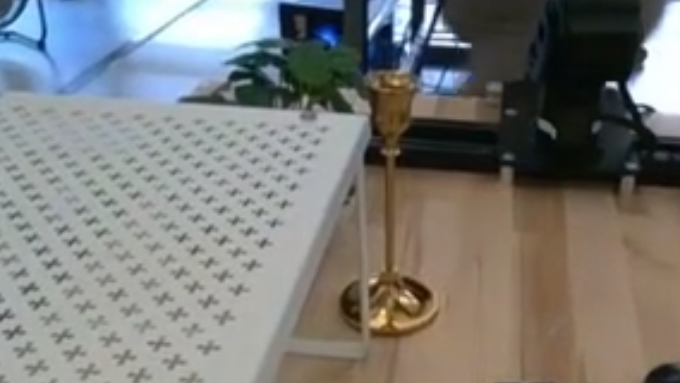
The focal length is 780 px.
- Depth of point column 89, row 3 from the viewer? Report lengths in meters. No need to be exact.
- 4.32 m
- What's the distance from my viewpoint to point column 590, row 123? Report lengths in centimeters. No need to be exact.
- 68 cm
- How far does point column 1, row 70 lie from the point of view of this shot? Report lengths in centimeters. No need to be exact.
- 349 cm
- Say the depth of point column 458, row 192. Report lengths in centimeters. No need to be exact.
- 69 cm
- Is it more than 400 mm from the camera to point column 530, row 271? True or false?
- true
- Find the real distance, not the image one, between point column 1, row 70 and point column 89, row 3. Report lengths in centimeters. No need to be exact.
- 95 cm
